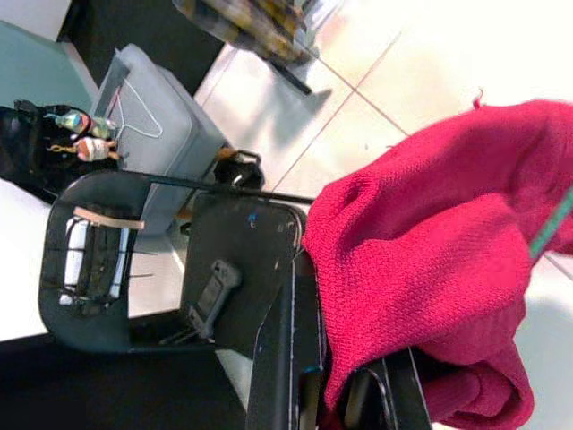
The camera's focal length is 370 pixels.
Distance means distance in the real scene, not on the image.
1. Pixel column 503, row 64 from pixel column 402, row 355, distance? Tell me briefly.
107.0 centimeters
2. Find the distance between pixel column 503, row 64 and the camera. Answer in a sentence.
I'd estimate 91.1 centimeters.
3. Looking at this photo, what's the depth of pixel column 473, row 64? Tell me briefly.
Close to 95.2 centimeters.
4. What's the camera depth reading for pixel column 449, row 280? Tell me briefly.
Around 7.2 centimeters.
5. Pixel column 451, row 193 and pixel column 402, row 355: which one is nearer to the camera? Answer in a sentence.
It looks like pixel column 402, row 355 is nearer.
6. Is pixel column 483, row 239 at less than 20 centimeters from the camera? Answer yes or no.
Yes
